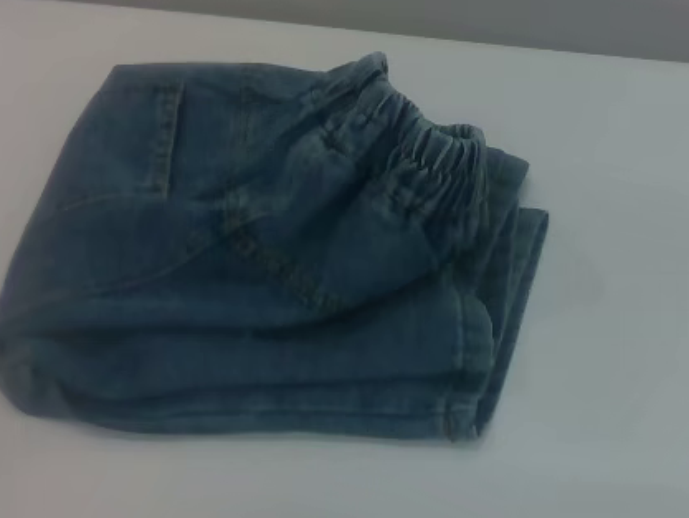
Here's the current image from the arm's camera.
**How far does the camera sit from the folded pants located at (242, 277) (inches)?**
Estimated at 20.7 inches.

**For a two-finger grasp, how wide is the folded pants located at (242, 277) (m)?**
Something like 0.291 meters.

